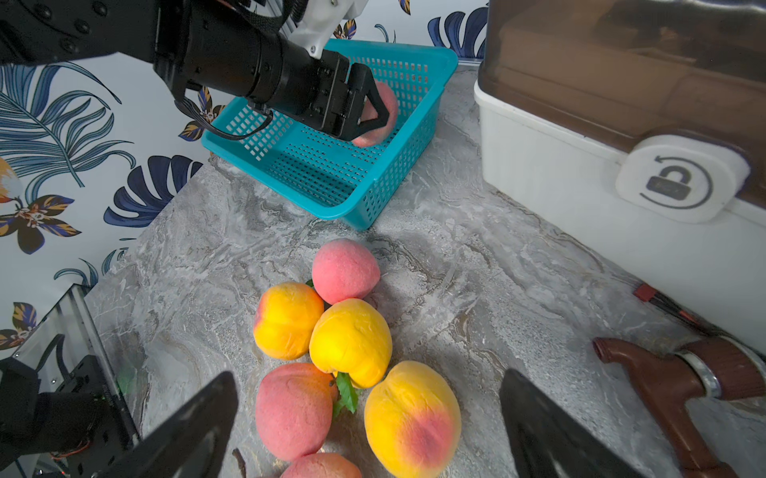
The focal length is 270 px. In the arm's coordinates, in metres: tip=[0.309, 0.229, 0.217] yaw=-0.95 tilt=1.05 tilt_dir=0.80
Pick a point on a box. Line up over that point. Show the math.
Box: pixel (560, 174)
Going straight down, the gripper lands at: (423, 401)
Gap right in the picture ~ 0.138 m
Gap up in the picture ~ 0.160 m
Picture right, in the arm's axes = (cos(yaw), sin(yaw)) = (cos(-0.95), sin(-0.95)) = (0.582, -0.813)
Picture up, in the arm's axes = (-sin(yaw), cos(yaw)) = (0.813, 0.582)
Move = gap right * picture right + gap up * picture up = 0.138 * (0.582, -0.813) + 0.160 * (0.813, 0.582) = (0.210, -0.019) m
Goal = tip + move = (0.309, 0.229) + (0.210, -0.019) = (0.519, 0.210) m
Distance to move = sqrt(0.210**2 + (-0.019)**2) = 0.211 m
Already lined up (within 0.02 m)? 0.211 >= 0.02, so no
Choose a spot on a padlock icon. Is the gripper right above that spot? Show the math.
Padlock icon: pixel (674, 187)
Going straight down, the gripper lands at: (423, 401)
Gap right in the picture ~ 0.166 m
Gap up in the picture ~ 0.100 m
Picture right, in the arm's axes = (cos(yaw), sin(yaw)) = (cos(-0.95), sin(-0.95)) = (0.582, -0.813)
Picture up, in the arm's axes = (-sin(yaw), cos(yaw)) = (0.813, 0.582)
Move = gap right * picture right + gap up * picture up = 0.166 * (0.582, -0.813) + 0.100 * (0.813, 0.582) = (0.178, -0.077) m
Goal = tip + move = (0.309, 0.229) + (0.178, -0.077) = (0.487, 0.152) m
Distance to move = sqrt(0.178**2 + (-0.077)**2) = 0.194 m
Lined up (within 0.02 m)? 0.194 >= 0.02, so no
